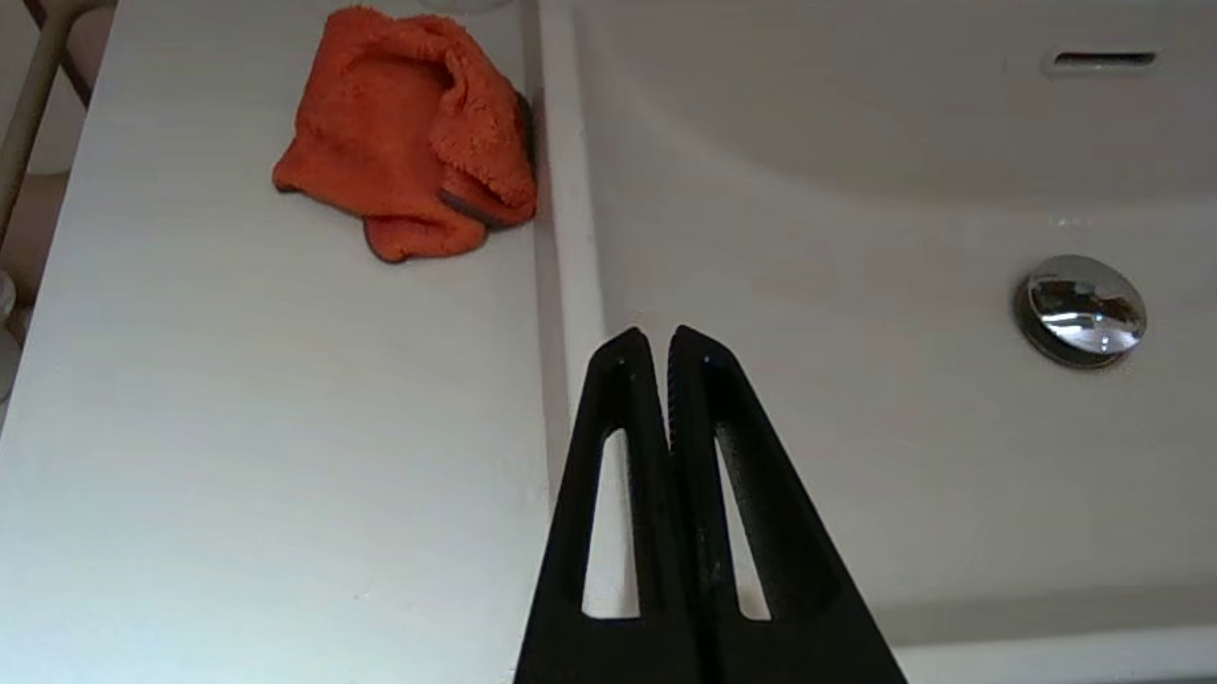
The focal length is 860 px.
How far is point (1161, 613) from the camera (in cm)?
36.9
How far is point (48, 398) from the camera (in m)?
0.346
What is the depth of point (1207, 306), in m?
0.475
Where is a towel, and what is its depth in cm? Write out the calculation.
Position in the image: (408, 151)
Opposite edges: (380, 258), (462, 27)
Size in the image = √((462 - 380)² + (258 - 27)²) = 245 px
Actual size ≈ 10.6 cm
Distance = focal length · actual size / size in the image = 860 · 10.6 / 245 = 37.2 cm
